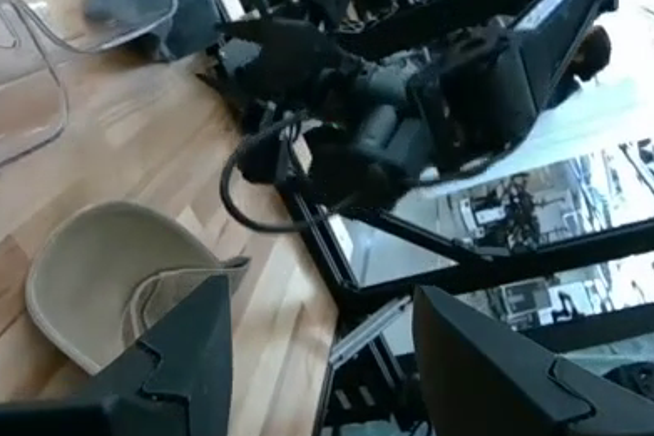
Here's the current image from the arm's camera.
* **L/R offset to the tan bucket hat:** left: 15.2 cm
* **TCP to the tan bucket hat along tool axis:** 28.7 cm
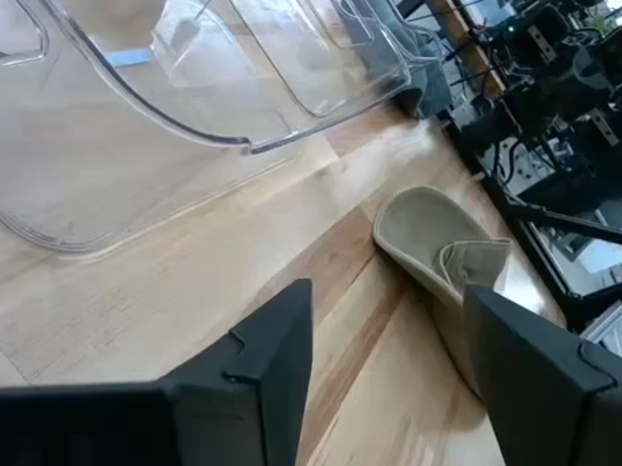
* **L/R offset to the tan bucket hat:** right: 5.5 cm
* **TCP to the tan bucket hat along tool axis:** 32.3 cm
